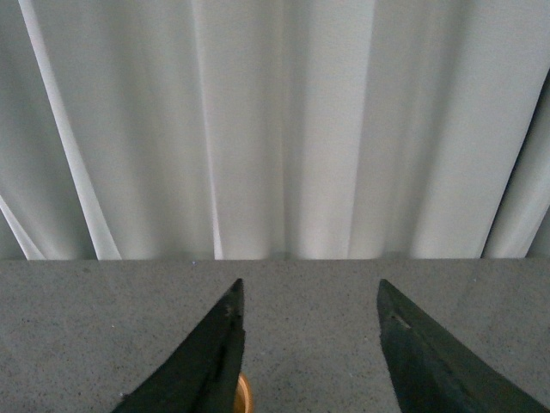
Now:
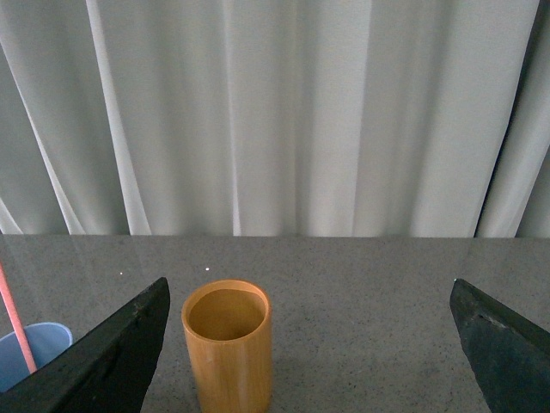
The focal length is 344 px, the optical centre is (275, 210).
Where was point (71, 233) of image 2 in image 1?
[29, 258]
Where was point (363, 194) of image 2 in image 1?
[361, 215]
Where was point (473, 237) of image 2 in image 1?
[480, 257]
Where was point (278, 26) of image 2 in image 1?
[260, 22]
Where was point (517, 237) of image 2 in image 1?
[528, 257]
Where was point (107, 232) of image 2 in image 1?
[71, 257]
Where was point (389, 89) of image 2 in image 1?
[393, 98]
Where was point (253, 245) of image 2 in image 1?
[236, 272]
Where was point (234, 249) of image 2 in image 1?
[215, 277]
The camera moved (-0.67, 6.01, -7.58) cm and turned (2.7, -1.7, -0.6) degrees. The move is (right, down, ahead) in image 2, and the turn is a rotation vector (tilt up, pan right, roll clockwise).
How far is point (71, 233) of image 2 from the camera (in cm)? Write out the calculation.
In image 1: (29, 258)
Lens distortion: small
Without the rotation = (29, 258) rotated by (-2.7, 1.7, 0.6) degrees = (42, 271)
Shift in y = 271 − 233 = 38 px
Pixels from centre = 271 − 210 = 61 px
Depth = (focal length × move down − pixels from centre × move ahead) ÷ shift = (344 × 6.01 − 61 × (-7.58)) ÷ 38 = (2067.44 − (-462.38)) ÷ 38 = 2529.82 ÷ 38 = 66.6 cm
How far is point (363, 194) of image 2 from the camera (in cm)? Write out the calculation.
In image 1: (361, 215)
Lens distortion: small
Without the rotation = (361, 215) rotated by (-2.7, 1.7, 0.6) degrees = (372, 232)
Shift in y = 232 − 194 = 38 px
Pixels from centre = 232 − 210 = 22 px
Depth = (focal length × move down − pixels from centre × move ahead) ÷ shift = (344 × 6.01 − 22 × (-7.58)) ÷ 38 = (2067.44 − (-166.76)) ÷ 38 = 2234.2 ÷ 38 = 58.8 cm
